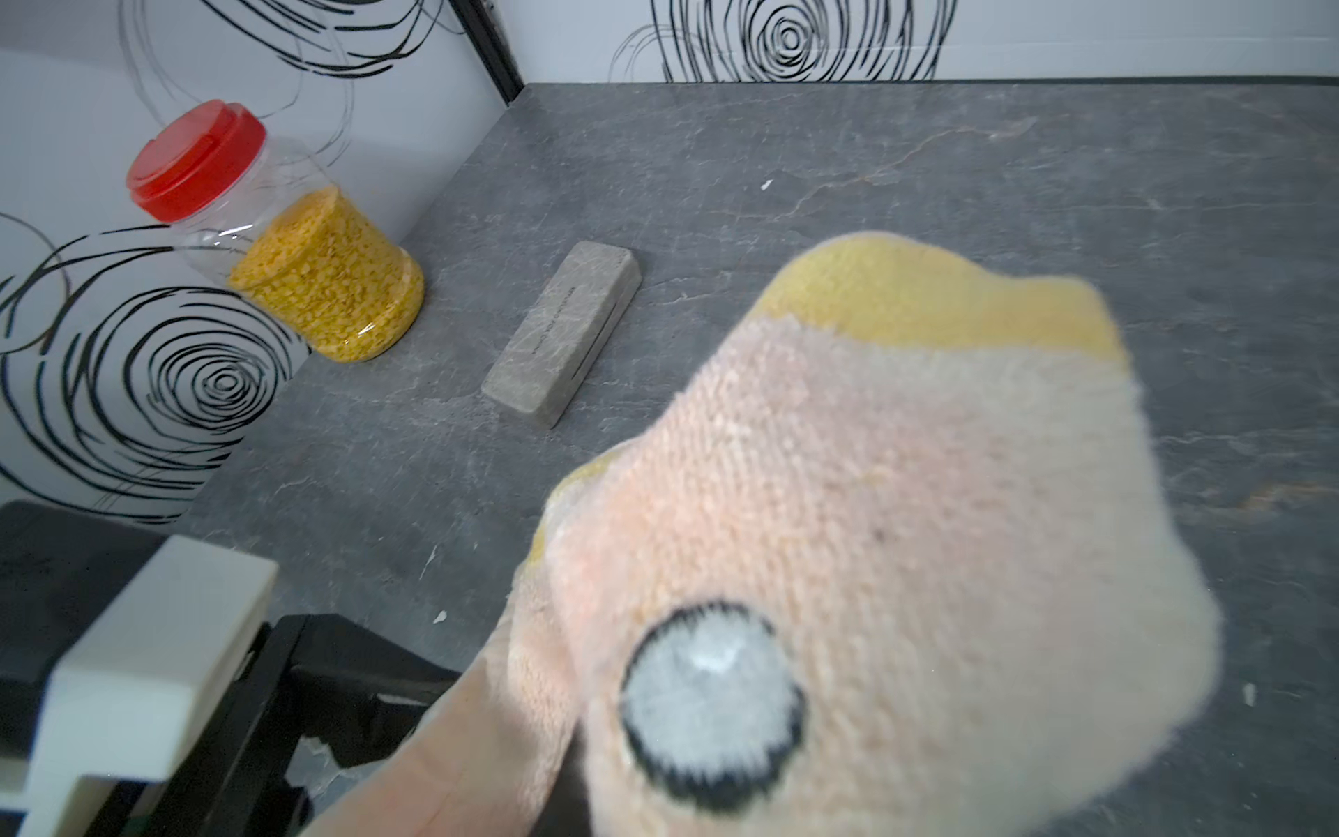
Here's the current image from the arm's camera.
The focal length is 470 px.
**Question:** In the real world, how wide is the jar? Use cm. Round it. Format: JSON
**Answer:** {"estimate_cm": 13}

